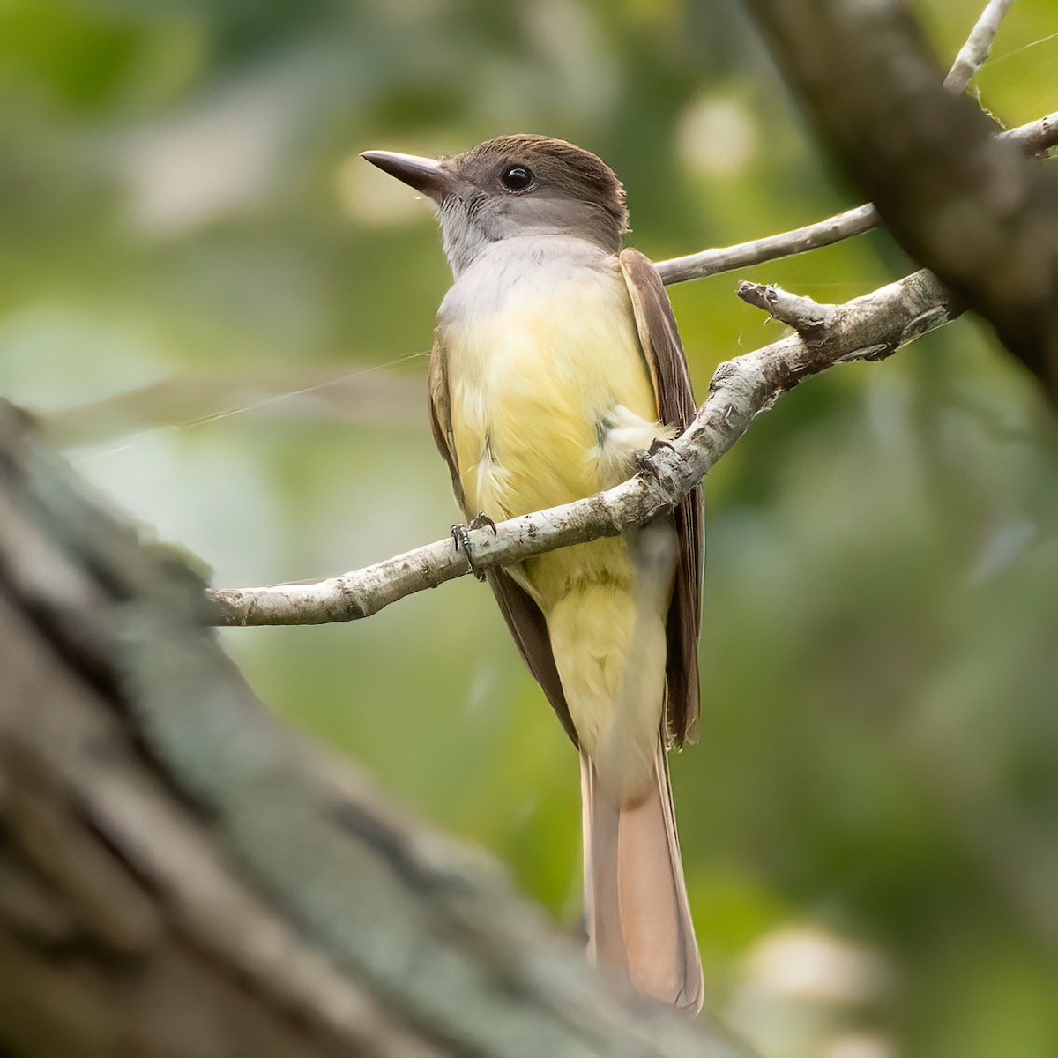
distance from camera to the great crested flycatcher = 15.8 inches
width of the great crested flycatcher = 1.9 inches
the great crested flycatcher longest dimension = 7.5 inches
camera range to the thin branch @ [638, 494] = 14.4 inches
